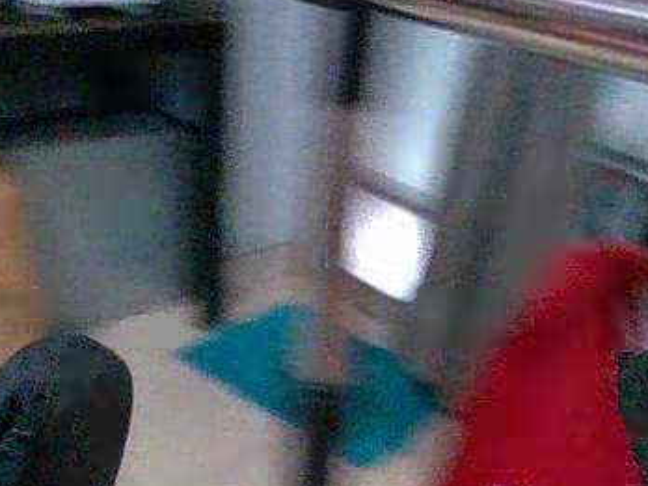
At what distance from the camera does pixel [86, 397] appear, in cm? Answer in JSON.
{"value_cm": 8.1}
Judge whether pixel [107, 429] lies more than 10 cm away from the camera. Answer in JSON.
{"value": false}
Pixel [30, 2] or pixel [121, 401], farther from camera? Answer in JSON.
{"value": "pixel [30, 2]"}
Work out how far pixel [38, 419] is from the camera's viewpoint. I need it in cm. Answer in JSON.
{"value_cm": 7.4}
